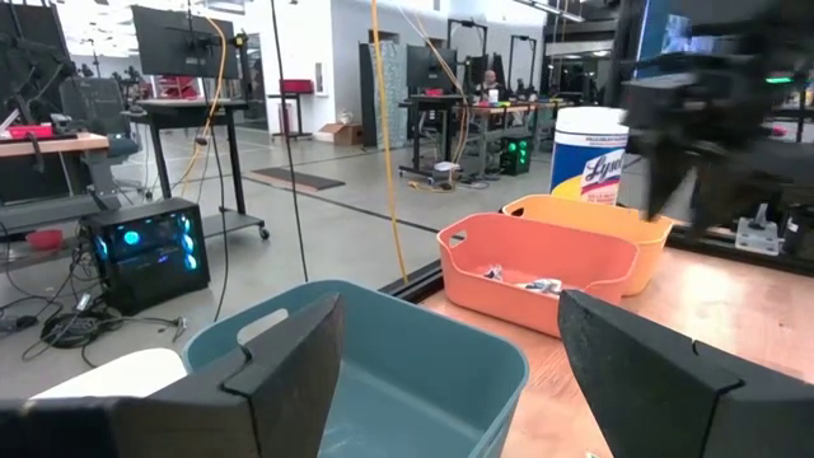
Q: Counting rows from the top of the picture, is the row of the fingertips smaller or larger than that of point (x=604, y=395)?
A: smaller
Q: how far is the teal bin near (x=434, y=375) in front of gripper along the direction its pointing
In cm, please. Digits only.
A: 16.1
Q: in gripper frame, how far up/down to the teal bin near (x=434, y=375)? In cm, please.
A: down 15.3
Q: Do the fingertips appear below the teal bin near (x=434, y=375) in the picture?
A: no
